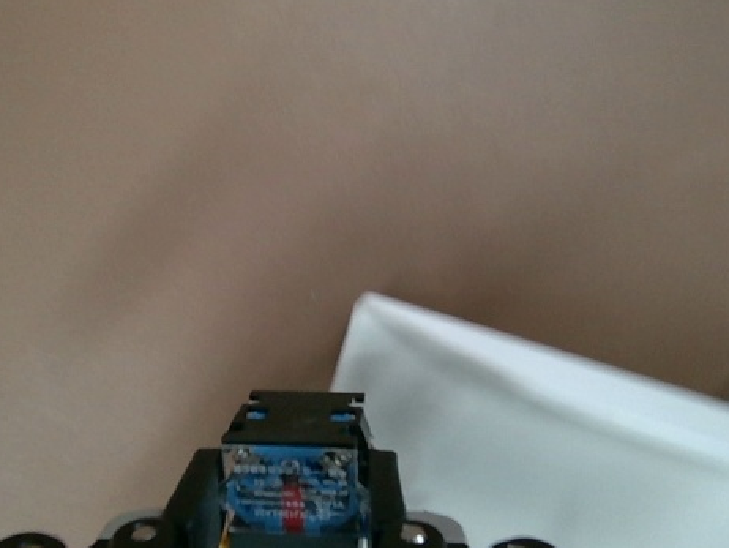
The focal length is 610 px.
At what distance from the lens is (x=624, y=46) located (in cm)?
28.6

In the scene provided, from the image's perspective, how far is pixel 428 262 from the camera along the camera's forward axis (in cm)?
31.8

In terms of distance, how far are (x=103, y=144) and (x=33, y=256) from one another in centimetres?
7.8

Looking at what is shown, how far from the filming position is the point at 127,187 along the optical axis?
1.054 feet

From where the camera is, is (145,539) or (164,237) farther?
(164,237)

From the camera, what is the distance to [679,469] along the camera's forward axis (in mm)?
264

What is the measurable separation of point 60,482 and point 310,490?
0.296m

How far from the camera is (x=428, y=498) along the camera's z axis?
0.278m

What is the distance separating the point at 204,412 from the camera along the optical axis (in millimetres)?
348

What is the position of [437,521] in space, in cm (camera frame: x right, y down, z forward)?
(1.5, 5.2, 12.8)

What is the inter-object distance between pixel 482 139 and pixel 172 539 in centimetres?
23.9

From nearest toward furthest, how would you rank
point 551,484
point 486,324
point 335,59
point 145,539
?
point 145,539 < point 551,484 < point 335,59 < point 486,324

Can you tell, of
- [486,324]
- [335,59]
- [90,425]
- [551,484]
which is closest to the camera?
[551,484]

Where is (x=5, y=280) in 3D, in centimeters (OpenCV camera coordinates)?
(-20.6, 0.4, 34.0)

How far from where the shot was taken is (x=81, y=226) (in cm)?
32.9

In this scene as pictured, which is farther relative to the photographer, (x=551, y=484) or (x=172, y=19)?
(x=172, y=19)

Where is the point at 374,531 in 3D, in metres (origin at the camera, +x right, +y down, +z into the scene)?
(0.002, 0.052, 0.124)

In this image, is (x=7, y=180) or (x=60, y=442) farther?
(x=60, y=442)

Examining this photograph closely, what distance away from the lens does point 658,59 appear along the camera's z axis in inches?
11.28

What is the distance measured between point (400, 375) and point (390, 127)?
0.122 meters

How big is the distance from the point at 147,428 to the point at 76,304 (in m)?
0.083

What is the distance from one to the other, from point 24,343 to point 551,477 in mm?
295

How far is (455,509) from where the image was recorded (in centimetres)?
27.8
